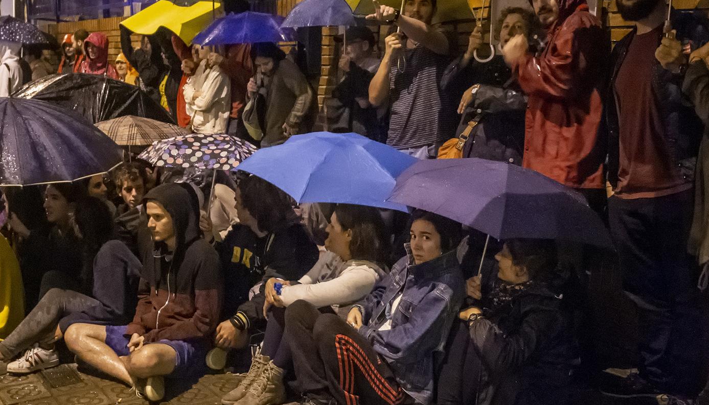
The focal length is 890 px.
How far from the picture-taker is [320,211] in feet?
17.1

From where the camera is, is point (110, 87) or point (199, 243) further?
point (110, 87)

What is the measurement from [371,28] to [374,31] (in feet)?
0.17

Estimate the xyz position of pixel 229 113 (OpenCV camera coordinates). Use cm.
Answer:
(-118, -83, 826)

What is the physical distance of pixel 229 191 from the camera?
20.7 feet

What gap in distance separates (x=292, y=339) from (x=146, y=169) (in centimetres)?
215

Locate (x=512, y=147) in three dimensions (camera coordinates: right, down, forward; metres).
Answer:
(0.97, -0.34, 5.47)

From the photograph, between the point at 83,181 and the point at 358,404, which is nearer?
the point at 358,404

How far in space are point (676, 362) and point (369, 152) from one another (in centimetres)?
201

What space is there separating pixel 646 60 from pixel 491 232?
1.49 m

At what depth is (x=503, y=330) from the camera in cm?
435

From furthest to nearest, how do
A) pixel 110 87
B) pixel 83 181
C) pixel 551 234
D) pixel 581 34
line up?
pixel 110 87 > pixel 83 181 > pixel 581 34 > pixel 551 234

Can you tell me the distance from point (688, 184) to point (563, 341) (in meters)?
1.14

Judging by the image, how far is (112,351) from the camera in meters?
5.45

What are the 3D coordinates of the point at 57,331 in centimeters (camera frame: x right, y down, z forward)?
(-192, 84, 569)

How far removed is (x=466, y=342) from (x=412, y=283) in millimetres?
409

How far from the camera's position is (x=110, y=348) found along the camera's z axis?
5.47m

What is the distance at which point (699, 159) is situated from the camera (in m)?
4.42

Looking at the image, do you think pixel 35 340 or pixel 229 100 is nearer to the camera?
pixel 35 340

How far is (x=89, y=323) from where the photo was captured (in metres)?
5.61

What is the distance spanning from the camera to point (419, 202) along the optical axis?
13.9 feet

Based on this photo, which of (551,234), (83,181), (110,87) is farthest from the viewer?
(110,87)

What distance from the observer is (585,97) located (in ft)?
16.7
